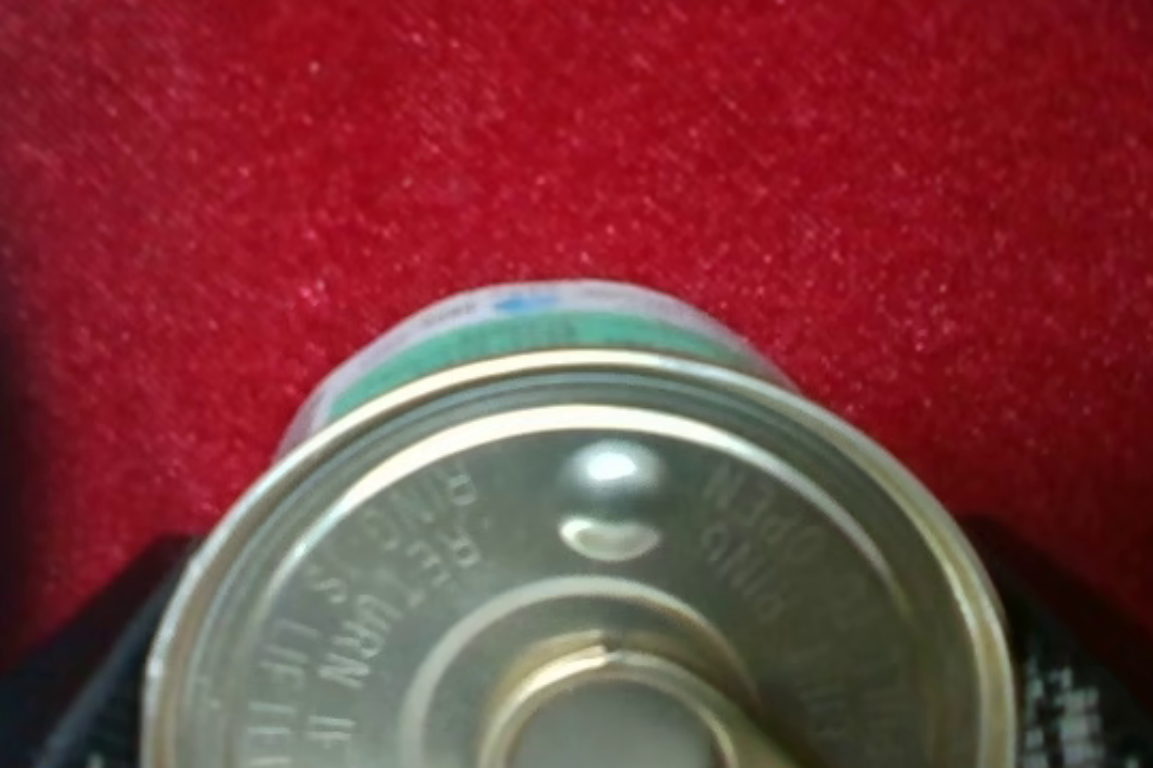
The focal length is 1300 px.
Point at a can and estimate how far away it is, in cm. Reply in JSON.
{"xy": [552, 553], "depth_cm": 9.6}
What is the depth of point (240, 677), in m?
0.097
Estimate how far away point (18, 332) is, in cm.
12.7
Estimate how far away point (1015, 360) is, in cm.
13.4
